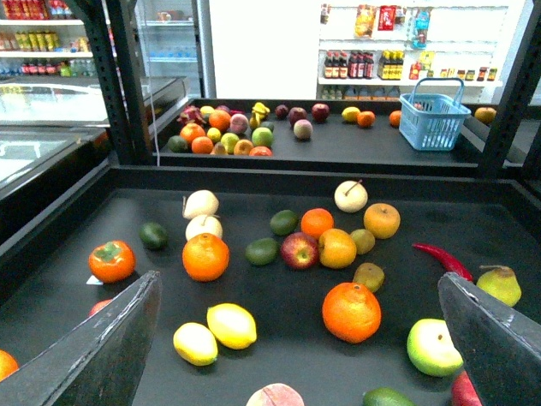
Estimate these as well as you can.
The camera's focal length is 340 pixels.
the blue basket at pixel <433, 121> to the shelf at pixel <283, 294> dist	40.4 inches.
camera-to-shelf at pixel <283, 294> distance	26.8 inches.
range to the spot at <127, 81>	38.4 inches.
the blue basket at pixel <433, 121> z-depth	52.4 inches.
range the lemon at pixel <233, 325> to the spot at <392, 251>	16.9 inches.
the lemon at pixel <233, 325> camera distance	22.1 inches.
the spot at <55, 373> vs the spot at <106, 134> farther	The spot at <106, 134>.
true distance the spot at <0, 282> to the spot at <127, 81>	23.9 inches.
